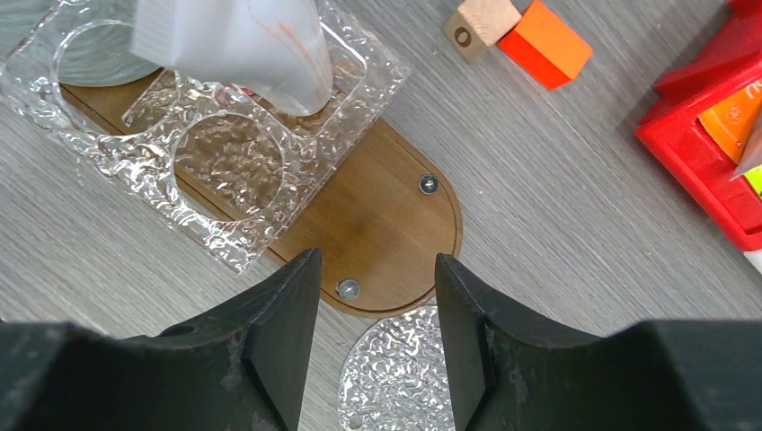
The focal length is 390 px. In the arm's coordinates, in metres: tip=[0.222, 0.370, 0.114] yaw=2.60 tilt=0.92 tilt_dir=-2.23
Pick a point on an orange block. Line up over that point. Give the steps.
Orange block: at (544, 45)
Spot straight below the gripper: (357, 249)
Gap right in the image ≈ 0.115 m
Gap up in the image ≈ 0.127 m
Image right, in the arm's axes = (cos(yaw), sin(yaw)) = (cos(2.60), sin(2.60)) = (-0.857, 0.516)
Image up, in the arm's axes = (-sin(yaw), cos(yaw)) = (-0.516, -0.857)
Move = gap right × image right + gap up × image up = 0.115 × (-0.857, 0.516) + 0.127 × (-0.516, -0.857) = (-0.164, -0.049) m
Goal = tip + move = (0.222, 0.370) + (-0.164, -0.049) = (0.058, 0.321) m
Length of the move = √((-0.164)² + (-0.049)²) = 0.171 m
Lined up before the move (within 0.02 m)? 0.171 ≥ 0.02, so no
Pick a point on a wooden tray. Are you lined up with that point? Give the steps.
Wooden tray: at (379, 226)
Spot straight below the gripper: (357, 249)
Gap right in the image ≈ 0.013 m
Gap up in the image ≈ 0.014 m
Image right, in the arm's axes = (cos(yaw), sin(yaw)) = (cos(2.60), sin(2.60)) = (-0.857, 0.516)
Image up, in the arm's axes = (-sin(yaw), cos(yaw)) = (-0.516, -0.857)
Move = gap right × image right + gap up × image up = 0.013 × (-0.857, 0.516) + 0.014 × (-0.516, -0.857) = (-0.018, -0.005) m
Goal = tip + move = (0.222, 0.370) + (-0.018, -0.005) = (0.204, 0.365) m
Length of the move = √((-0.018)² + (-0.005)²) = 0.019 m
Lined up (within 0.02 m)? 0.019 < 0.02, so yes
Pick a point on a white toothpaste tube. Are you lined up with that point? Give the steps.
White toothpaste tube: at (247, 44)
Spot straight below the gripper: (357, 249)
Gap right in the image ≈ -0.034 m
Gap up in the image ≈ 0.047 m
Image right, in the arm's axes = (cos(yaw), sin(yaw)) = (cos(2.60), sin(2.60)) = (-0.857, 0.516)
Image up, in the arm's axes = (-sin(yaw), cos(yaw)) = (-0.516, -0.857)
Move = gap right × image right + gap up × image up = -0.034 × (-0.857, 0.516) + 0.047 × (-0.516, -0.857) = (0.005, -0.058) m
Goal = tip + move = (0.222, 0.370) + (0.005, -0.058) = (0.227, 0.312) m
Length of the move = √(0.005² + (-0.058)²) = 0.058 m
Lined up (within 0.02 m)? 0.058 ≥ 0.02, so no
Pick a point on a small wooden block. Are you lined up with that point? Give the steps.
Small wooden block: at (485, 18)
Spot straight below the gripper: (357, 249)
Gap right in the image ≈ 0.074 m
Gap up in the image ≈ 0.138 m
Image right, in the arm's axes = (cos(yaw), sin(yaw)) = (cos(2.60), sin(2.60)) = (-0.857, 0.516)
Image up, in the arm's axes = (-sin(yaw), cos(yaw)) = (-0.516, -0.857)
Move = gap right × image right + gap up × image up = 0.074 × (-0.857, 0.516) + 0.138 × (-0.516, -0.857) = (-0.135, -0.080) m
Goal = tip + move = (0.222, 0.370) + (-0.135, -0.080) = (0.087, 0.290) m
Length of the move = √((-0.135)² + (-0.080)²) = 0.157 m
Lined up (within 0.02 m)? 0.157 ≥ 0.02, so no
